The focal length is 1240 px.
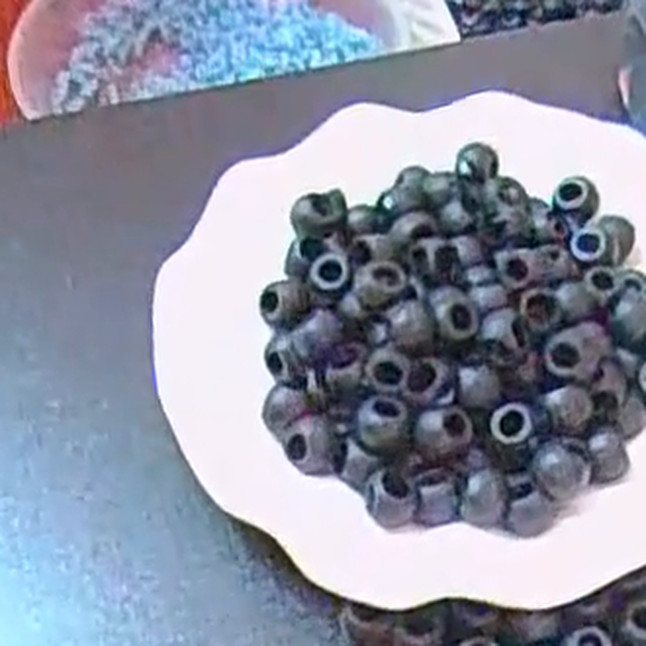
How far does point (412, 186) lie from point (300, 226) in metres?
0.038

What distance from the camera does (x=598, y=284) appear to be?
0.370 meters

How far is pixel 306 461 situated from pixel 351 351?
37 millimetres

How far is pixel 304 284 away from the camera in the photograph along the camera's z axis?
1.250 ft

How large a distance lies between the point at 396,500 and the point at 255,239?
10.4cm

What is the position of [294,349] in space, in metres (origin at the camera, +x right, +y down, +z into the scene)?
(-0.008, 0.008, 0.368)

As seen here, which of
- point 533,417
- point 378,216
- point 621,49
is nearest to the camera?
point 533,417

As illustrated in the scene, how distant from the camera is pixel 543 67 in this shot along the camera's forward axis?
0.478 metres

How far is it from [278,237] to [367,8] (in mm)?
473

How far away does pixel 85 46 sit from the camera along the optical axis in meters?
0.828

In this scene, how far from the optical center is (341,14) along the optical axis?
32.73 inches

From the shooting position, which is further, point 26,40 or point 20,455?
point 26,40

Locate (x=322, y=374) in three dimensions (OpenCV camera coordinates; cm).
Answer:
(0.0, 1.5, 36.0)

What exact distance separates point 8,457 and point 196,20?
528 millimetres

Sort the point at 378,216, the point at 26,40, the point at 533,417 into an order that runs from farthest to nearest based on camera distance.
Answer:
the point at 26,40 > the point at 378,216 > the point at 533,417

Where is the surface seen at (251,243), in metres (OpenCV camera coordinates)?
(-0.021, -0.024, 0.393)

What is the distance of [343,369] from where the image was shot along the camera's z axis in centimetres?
35.8

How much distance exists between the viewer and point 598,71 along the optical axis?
1.562ft

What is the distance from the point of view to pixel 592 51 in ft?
1.554

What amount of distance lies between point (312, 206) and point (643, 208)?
0.123m

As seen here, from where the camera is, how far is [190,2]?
851 millimetres
